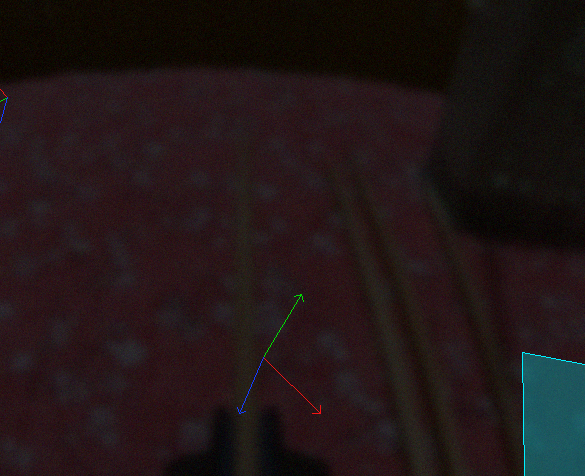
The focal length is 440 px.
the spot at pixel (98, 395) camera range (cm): 12
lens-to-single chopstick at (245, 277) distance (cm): 16
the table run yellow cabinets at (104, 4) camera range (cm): 106
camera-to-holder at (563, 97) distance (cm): 16
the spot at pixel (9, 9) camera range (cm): 98
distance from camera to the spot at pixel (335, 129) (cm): 27
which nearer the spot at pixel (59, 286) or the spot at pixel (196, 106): spot at pixel (59, 286)
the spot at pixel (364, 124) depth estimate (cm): 28
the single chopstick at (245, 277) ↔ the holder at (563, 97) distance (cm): 16
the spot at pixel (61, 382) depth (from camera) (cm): 12
